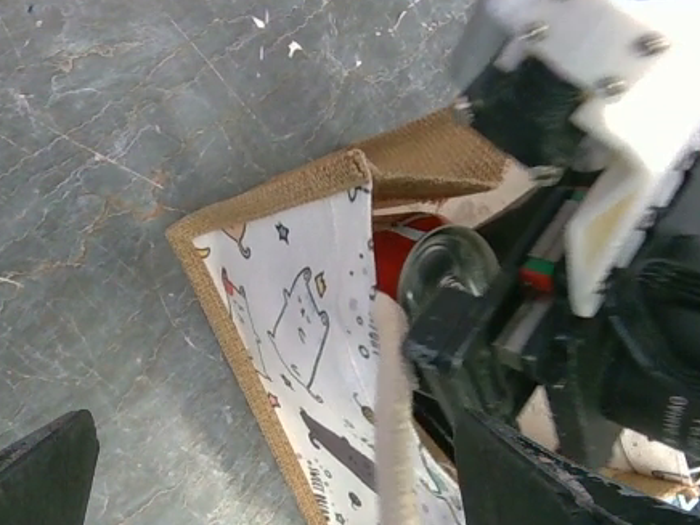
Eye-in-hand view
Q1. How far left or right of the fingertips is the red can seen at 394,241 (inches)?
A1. Right by 1.9 in

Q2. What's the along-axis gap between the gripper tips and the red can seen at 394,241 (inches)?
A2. About 4.2 in

